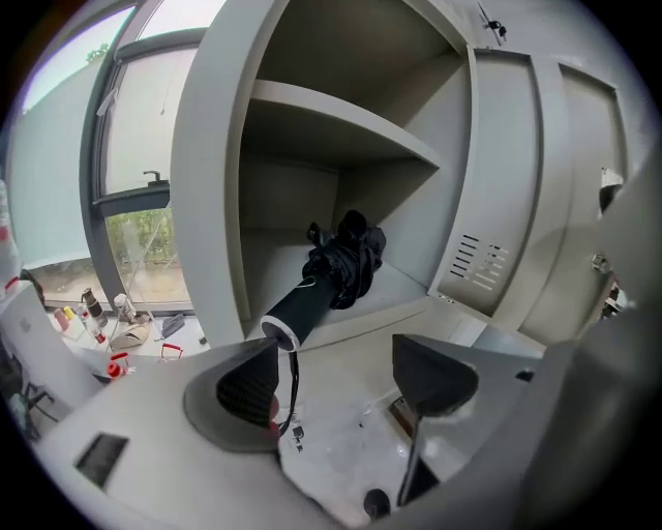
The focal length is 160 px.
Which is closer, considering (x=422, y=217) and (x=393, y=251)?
(x=422, y=217)

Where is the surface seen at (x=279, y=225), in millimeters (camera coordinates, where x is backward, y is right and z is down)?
(-466, -168, -118)

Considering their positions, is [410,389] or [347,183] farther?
[347,183]

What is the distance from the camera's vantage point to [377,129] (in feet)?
0.453

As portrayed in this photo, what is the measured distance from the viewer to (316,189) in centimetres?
46.3

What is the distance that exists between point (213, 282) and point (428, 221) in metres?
0.282

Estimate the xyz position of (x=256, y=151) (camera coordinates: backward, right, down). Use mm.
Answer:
(-302, -183, -264)

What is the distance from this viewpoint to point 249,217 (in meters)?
0.418

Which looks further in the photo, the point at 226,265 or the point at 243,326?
the point at 243,326

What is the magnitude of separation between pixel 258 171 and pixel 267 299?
1.280ft

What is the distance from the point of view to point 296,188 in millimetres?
437

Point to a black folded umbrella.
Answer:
(345,263)

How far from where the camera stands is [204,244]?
0.234ft

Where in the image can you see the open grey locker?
(341, 113)

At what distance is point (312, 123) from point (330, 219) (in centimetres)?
38.8

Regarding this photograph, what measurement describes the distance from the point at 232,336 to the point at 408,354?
121 mm

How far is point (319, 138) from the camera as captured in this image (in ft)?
0.622

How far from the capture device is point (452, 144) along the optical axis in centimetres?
16.8

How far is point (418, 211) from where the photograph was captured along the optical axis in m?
0.243
